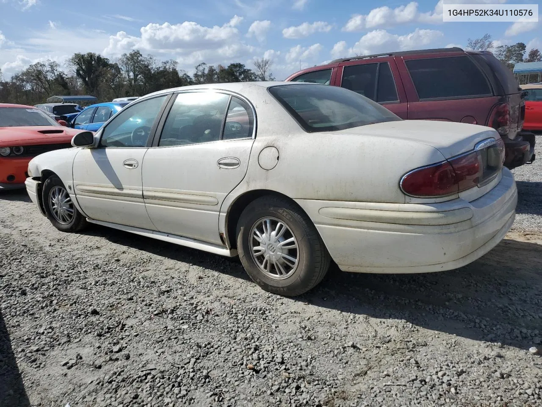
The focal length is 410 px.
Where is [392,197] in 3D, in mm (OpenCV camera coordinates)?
(712, -36, 2424)

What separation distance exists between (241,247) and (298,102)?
1.20 metres

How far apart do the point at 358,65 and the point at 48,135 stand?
541 cm

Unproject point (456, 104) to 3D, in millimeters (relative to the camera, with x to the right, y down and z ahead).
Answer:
(2297, -1218, 5125)

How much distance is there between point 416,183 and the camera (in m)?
2.36

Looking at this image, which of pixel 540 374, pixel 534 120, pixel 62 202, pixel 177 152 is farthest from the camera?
pixel 534 120

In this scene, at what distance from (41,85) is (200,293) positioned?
202 ft

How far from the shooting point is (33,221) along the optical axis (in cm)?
552

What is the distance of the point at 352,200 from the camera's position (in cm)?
256

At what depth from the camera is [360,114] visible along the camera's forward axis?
3.39 metres

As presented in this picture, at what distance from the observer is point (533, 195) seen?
18.4ft

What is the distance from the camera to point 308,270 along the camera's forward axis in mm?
2859

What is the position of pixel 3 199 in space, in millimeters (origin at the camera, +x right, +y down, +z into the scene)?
(-4613, -69, 7137)

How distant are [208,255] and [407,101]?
131 inches

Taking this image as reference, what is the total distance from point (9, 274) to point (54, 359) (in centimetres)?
165

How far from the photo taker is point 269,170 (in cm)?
290

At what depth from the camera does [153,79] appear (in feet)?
181

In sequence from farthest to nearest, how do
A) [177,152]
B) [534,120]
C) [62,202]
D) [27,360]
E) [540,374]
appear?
[534,120] → [62,202] → [177,152] → [27,360] → [540,374]

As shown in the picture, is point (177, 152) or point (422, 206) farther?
point (177, 152)

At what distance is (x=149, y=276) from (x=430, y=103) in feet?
13.1

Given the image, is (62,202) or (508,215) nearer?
(508,215)

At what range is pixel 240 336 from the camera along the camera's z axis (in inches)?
102

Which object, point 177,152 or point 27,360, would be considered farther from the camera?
point 177,152
